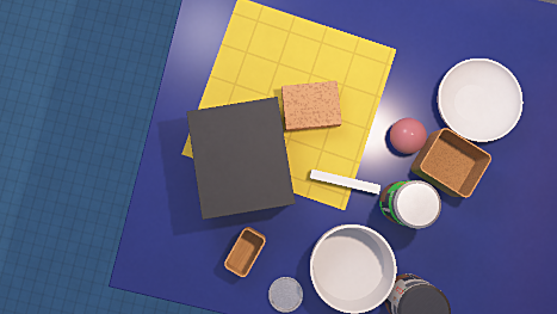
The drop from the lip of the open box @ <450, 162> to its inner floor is 6.4 cm.
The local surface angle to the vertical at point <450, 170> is 90°.
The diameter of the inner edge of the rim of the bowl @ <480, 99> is 12.6 cm.
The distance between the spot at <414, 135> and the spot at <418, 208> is 12.6 cm.
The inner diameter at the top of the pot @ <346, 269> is 12.0 cm.
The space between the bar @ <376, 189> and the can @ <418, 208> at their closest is 0.6 cm.
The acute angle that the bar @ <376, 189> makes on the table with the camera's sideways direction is 13°.
